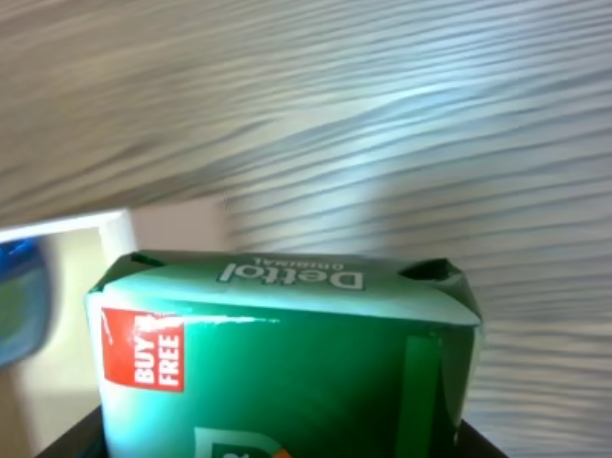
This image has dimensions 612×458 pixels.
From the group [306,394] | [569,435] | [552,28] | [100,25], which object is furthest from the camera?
[100,25]

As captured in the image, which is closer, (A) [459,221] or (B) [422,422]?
(B) [422,422]

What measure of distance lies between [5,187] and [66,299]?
0.09 m

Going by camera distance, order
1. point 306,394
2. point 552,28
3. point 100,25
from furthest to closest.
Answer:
point 100,25 → point 552,28 → point 306,394

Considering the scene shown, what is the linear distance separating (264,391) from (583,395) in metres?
0.25

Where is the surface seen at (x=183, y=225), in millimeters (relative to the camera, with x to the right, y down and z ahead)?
(-74, -2, 296)

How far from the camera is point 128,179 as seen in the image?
0.30 meters

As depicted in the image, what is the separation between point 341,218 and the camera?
0.903ft

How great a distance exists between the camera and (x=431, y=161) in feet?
0.86

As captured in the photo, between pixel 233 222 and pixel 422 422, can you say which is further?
pixel 233 222

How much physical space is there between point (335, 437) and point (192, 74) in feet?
0.84

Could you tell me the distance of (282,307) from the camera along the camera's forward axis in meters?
0.06

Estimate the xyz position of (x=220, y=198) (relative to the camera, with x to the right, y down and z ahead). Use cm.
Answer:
(-5.1, -1.8, 28.9)

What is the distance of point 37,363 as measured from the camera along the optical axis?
1.105 ft

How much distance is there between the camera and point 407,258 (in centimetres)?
27.0

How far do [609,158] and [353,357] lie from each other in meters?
0.23

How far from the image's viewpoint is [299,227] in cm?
28.1

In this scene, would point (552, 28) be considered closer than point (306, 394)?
No

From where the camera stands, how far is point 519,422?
0.27 meters

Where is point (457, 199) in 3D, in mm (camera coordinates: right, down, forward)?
(77, -15, 260)

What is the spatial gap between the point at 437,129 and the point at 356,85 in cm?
4.8

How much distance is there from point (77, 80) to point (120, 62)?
0.107 feet

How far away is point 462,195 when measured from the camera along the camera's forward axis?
0.26 m
